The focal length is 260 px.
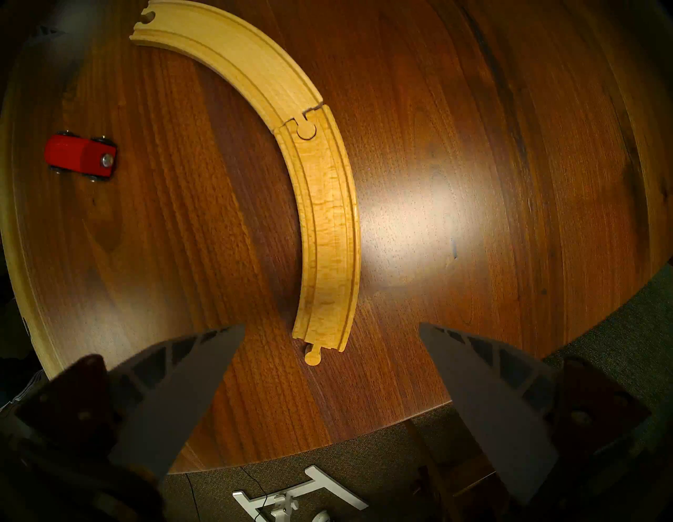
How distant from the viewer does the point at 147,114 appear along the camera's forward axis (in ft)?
0.527

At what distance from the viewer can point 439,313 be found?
198 millimetres

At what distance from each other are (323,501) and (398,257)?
161.8 cm

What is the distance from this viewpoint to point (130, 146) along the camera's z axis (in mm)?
163

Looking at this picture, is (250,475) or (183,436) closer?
(183,436)

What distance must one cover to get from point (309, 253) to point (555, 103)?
248 millimetres

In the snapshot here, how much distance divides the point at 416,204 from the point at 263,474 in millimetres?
1489

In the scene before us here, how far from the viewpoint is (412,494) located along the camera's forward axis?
120.1 centimetres

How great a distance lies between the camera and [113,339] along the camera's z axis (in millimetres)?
184

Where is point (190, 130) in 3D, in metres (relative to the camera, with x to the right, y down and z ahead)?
(-0.099, -0.090, 0.165)

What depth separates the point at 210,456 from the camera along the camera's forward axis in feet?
0.675

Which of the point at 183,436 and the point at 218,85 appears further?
the point at 218,85

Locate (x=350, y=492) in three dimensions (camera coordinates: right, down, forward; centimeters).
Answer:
(9.4, 119.6, 113.2)

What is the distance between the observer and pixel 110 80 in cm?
15.3

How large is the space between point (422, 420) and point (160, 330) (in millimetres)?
1289

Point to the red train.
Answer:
(82,156)

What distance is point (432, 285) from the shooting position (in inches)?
7.62

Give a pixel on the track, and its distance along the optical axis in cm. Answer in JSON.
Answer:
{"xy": [328, 218], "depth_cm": 16.9}
